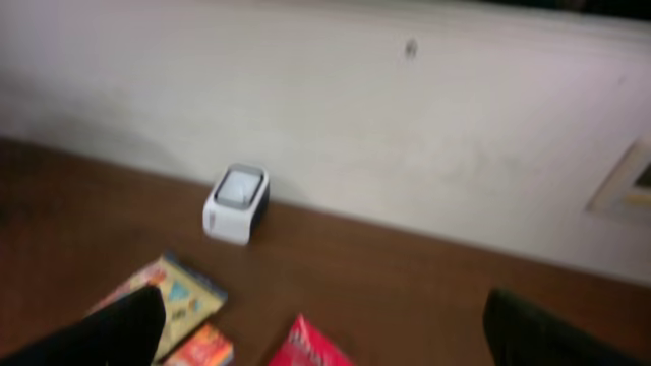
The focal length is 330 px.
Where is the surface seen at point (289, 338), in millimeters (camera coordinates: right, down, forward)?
(-43, 201, 424)

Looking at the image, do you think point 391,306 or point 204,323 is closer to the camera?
point 204,323

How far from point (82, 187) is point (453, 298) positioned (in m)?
0.745

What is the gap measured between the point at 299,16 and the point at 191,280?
425 mm

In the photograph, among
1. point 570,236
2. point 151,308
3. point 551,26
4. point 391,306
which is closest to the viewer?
point 151,308

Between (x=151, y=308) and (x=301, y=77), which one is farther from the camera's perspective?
(x=301, y=77)

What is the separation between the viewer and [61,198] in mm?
643

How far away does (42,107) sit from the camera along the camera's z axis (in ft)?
2.367

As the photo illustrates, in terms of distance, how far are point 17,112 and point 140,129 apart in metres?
0.327

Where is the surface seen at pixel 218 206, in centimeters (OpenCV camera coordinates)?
(-18.0, 4.3, 57.0)

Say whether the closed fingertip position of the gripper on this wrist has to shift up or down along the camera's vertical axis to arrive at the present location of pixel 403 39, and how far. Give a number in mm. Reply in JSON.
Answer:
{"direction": "up", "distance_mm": 240}

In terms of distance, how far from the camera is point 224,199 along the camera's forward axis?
0.581m

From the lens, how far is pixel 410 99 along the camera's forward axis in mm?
517

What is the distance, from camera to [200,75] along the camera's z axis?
0.583 meters

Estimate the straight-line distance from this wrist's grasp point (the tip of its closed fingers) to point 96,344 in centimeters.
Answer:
5.4

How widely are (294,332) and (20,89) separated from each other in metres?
0.785

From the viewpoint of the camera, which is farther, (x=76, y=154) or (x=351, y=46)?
(x=76, y=154)

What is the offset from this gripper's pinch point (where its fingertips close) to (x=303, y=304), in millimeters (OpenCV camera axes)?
(-29, 152, 407)

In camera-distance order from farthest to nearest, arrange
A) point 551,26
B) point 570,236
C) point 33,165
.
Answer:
point 33,165
point 570,236
point 551,26

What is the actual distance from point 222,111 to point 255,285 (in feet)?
1.049

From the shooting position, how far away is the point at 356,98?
1.765ft

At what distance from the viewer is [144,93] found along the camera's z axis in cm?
63.4

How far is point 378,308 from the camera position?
1.673 feet

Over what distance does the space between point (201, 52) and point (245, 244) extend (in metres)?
0.340

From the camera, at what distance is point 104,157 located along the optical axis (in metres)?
0.761

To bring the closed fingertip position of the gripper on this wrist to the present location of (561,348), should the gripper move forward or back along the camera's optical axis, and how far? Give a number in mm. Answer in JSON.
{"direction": "back", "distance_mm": 30}

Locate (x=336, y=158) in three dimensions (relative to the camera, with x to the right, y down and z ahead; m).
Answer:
(0.025, -0.044, 0.610)
